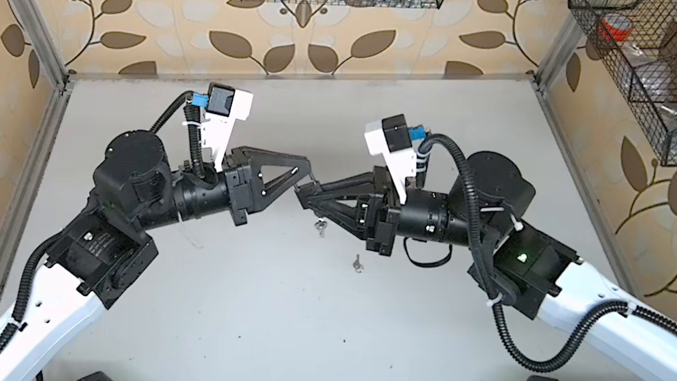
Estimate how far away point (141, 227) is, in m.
0.51
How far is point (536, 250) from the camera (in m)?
0.53
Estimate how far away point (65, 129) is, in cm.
115.3
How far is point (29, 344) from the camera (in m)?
0.44
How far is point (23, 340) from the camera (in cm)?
44.1
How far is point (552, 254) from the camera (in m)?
0.53
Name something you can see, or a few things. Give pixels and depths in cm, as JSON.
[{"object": "aluminium frame", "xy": [52, 113], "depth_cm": 123.1}]
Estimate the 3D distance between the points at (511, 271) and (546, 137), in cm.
71.6
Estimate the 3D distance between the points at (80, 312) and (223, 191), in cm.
17.8
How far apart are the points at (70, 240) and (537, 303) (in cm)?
47.1
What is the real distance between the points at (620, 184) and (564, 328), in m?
0.65
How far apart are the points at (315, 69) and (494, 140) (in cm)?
44.0
